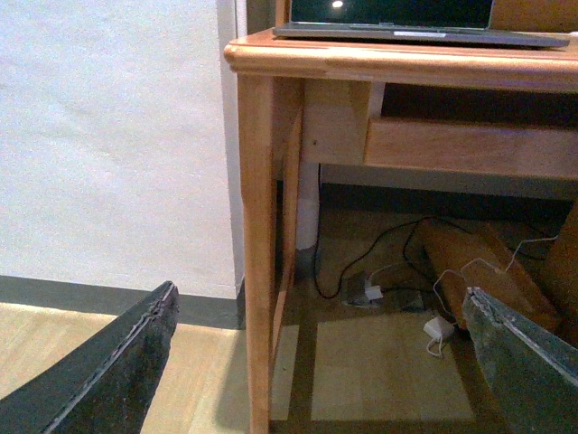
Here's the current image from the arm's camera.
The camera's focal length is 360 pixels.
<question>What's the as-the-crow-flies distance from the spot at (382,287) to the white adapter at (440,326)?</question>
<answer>Estimated: 8.2 inches.</answer>
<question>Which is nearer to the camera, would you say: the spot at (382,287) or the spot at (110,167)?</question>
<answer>The spot at (110,167) is nearer.</answer>
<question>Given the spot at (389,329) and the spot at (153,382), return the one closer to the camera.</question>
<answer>The spot at (153,382) is nearer the lens.</answer>
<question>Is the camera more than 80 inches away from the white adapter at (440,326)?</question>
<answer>No</answer>
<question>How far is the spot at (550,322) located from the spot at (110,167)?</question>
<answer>~42.3 inches</answer>
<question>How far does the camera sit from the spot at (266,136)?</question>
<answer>I'd estimate 15.1 inches.</answer>
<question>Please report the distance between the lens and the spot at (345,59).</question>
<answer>Maybe 11.9 inches.</answer>
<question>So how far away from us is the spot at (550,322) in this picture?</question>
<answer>Around 34.2 inches.</answer>
